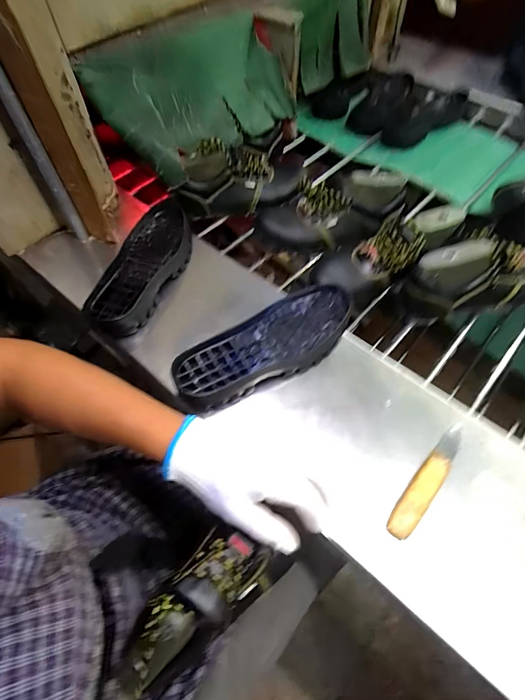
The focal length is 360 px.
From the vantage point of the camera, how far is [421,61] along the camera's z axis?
1.14m

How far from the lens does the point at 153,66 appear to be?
0.58 meters

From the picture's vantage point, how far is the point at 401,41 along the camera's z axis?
1.06 meters

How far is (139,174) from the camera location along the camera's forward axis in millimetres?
753

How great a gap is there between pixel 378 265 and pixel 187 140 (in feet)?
1.40

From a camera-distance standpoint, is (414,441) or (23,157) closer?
(414,441)

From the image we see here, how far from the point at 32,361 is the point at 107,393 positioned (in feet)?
0.26

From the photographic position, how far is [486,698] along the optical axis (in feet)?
2.67

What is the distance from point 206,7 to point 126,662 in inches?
35.72

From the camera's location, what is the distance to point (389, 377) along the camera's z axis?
19.37 inches

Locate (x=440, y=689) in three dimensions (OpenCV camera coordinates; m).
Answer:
(0.411, 0.785, 0.840)

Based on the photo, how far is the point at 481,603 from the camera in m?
0.38

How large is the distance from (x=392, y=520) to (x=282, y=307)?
31.7cm

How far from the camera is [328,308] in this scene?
0.55 m

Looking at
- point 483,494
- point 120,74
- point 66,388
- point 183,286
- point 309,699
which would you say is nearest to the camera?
point 66,388

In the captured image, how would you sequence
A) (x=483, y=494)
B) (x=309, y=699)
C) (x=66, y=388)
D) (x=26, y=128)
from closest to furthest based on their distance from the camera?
(x=66, y=388)
(x=483, y=494)
(x=26, y=128)
(x=309, y=699)

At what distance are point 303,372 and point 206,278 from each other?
1.001 feet

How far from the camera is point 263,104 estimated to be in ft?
2.29

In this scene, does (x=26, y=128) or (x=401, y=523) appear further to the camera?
(x=26, y=128)

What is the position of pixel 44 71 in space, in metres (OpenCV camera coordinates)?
(-0.278, -0.356, 0.464)

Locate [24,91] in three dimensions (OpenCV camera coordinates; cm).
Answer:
(-29.7, -32.3, 45.4)

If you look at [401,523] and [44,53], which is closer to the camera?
[401,523]

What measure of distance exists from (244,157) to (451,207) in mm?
357
